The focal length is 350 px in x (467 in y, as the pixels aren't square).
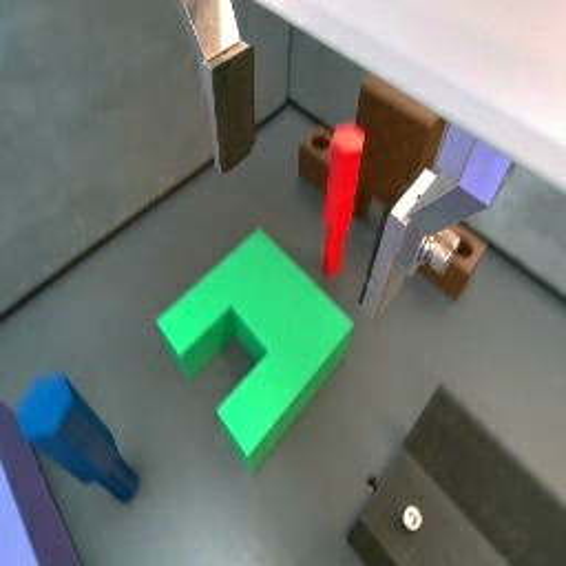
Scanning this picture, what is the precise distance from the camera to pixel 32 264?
286 millimetres

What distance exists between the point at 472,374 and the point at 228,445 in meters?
0.183

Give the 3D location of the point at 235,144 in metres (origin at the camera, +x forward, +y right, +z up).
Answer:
(0.175, -0.021, 0.053)

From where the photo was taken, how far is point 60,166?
0.964 ft

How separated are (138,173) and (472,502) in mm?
329

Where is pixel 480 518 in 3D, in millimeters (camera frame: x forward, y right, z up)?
(202, 121, -103)

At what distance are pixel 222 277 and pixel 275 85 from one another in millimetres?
226

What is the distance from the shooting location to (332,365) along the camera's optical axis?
25.3 centimetres

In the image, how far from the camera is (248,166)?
0.372 meters

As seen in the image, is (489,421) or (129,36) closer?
(489,421)

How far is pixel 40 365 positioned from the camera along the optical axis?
0.263 meters

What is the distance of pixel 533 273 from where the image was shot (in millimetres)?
295

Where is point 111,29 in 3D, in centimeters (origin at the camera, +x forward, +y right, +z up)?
(31.1, -14.9, 17.4)

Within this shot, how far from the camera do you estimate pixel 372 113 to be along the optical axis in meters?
0.266

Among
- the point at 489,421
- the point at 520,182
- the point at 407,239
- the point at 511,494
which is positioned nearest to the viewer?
the point at 407,239

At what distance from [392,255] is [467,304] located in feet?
0.685

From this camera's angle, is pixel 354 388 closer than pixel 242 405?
No

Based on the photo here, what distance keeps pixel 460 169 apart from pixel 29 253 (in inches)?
12.55

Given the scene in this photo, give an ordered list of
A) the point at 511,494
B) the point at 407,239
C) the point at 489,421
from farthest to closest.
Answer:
the point at 489,421 → the point at 511,494 → the point at 407,239

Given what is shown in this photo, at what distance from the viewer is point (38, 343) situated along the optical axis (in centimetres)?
27.2

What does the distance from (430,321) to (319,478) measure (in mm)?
133

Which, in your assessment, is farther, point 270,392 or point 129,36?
point 129,36

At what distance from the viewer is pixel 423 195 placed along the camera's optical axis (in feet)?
0.355
